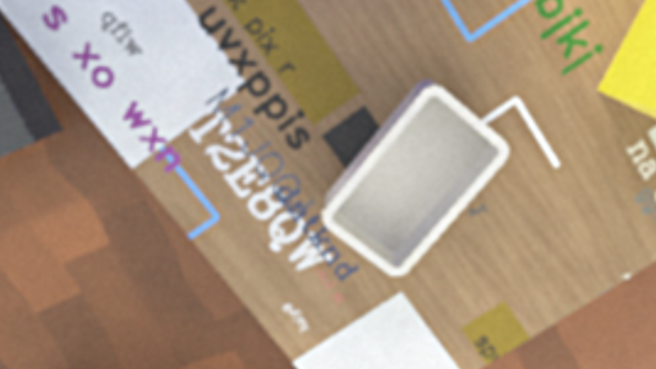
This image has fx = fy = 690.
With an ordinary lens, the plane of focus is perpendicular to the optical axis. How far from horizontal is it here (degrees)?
14°
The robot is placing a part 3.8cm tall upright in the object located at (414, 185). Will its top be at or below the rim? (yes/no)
No
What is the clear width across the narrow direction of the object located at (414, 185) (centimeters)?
3.6cm
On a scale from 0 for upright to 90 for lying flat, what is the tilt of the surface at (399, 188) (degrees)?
90°
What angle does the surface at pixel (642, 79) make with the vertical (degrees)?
0°
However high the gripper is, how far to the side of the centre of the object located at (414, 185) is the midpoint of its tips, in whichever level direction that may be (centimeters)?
2.3cm
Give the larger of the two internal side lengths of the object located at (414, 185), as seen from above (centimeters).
6.5cm
